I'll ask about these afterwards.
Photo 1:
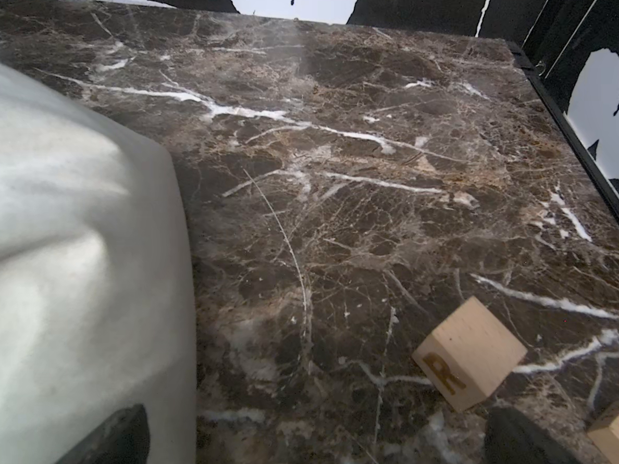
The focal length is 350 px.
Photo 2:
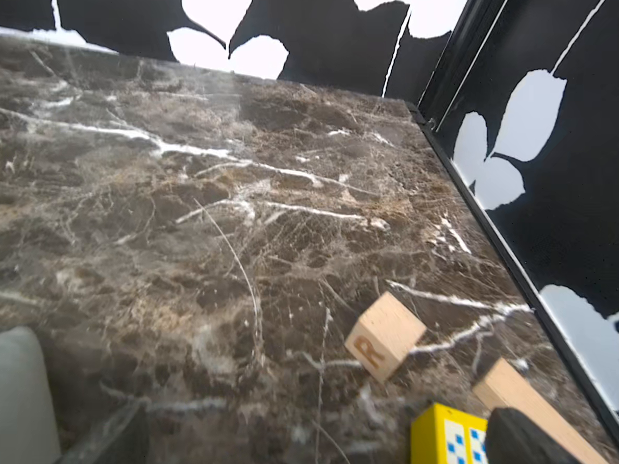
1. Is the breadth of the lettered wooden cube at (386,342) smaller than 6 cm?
Yes
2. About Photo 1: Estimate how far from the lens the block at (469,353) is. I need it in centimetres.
Estimated at 14.8 cm.
